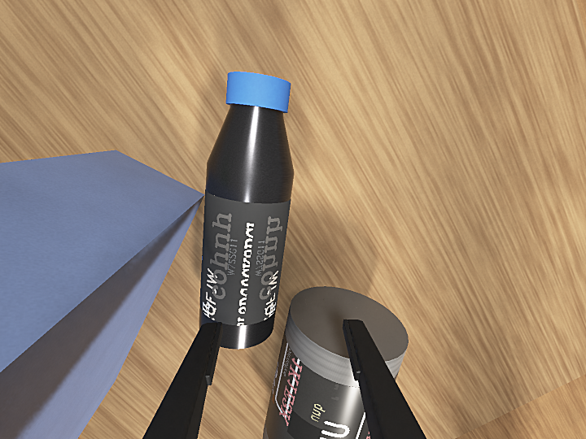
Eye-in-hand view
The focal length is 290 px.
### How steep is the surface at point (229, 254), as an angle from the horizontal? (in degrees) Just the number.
13

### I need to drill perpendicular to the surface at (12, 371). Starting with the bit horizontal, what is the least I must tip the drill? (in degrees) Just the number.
0

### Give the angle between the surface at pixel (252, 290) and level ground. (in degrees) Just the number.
20

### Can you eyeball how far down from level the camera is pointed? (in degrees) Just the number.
73

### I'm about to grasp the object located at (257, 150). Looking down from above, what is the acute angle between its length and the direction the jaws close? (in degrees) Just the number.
82

